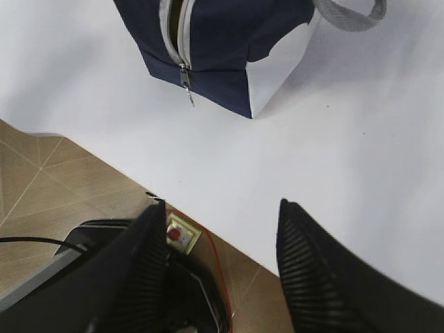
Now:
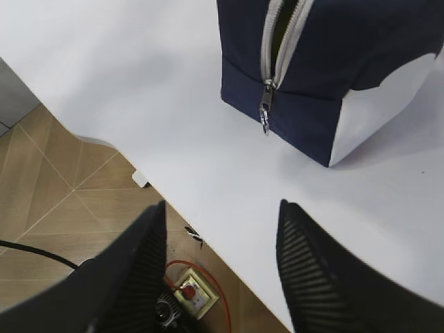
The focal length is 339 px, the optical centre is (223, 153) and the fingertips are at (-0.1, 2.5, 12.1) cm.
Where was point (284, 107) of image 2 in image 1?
[201, 81]
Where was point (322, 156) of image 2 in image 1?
[244, 112]
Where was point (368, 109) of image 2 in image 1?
[268, 73]
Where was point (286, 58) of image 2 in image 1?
[185, 48]
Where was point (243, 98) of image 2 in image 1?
[166, 76]
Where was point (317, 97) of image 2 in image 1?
[224, 71]
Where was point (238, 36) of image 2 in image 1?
[143, 33]
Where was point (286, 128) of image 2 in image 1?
[210, 96]
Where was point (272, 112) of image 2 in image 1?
[193, 86]
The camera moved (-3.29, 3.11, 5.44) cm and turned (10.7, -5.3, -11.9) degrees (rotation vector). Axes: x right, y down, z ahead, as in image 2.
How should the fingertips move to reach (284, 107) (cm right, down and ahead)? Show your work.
In image 1: (201, 81)
Lens distortion: small
Without the rotation = (201, 81) rotated by (-10.7, 5.3, 11.9) degrees = (241, 145)
Parallax in x = 241 - 284 = -43 px
Pixels from centre = 241 - 223 = 18 px
Depth = (focal length * move right - pixels from centre * move ahead) / parallax = (339 * (-3.29) - 18 * 5.44) / (-43) = (-1115.31 - 97.92) / (-43) = -1213.23 / (-43) = 28.2 cm
Right of the camera = (x - centre x) * depth / focal length = (284 - 223) * 28.2 / 339 = 5.1 cm
Down from the camera = (y - centre y) * depth / focal length = (107 - 153) * 28.2 / 339 = -3.8 cm
Offset = (right, down, depth) - fingertips = (5.1, -3.8, 28.2) - (-0.1, 2.5, 12.1) = (5.2, -6.3, 16.1) cm
Is that point where the fingertips would close? no
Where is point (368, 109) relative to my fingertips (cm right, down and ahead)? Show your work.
In image 1: (268, 73)
Lens distortion: small
Without the rotation = (268, 73) rotated by (-10.7, 5.3, 11.9) degrees = (308, 151)
Parallax in x = 308 - 368 = -60 px
Pixels from centre = 308 - 223 = 85 px
Depth = (focal length * move right - pixels from centre * move ahead) / parallax = (339 * (-3.29) - 85 * 5.44) / (-60) = (-1115.31 - 462.4) / (-60) = -1577.71 / (-60) = 26.3 cm
Right of the camera = (x - centre x) * depth / focal length = (368 - 223) * 26.3 / 339 = 11.2 cm
Down from the camera = (y - centre y) * depth / focal length = (109 - 153) * 26.3 / 339 = -3.4 cm
Offset = (right, down, depth) - fingertips = (11.2, -3.4, 26.3) - (-0.1, 2.5, 12.1) = (11.3, -5.9, 14.2) cm
Is that point where the fingertips would close? no
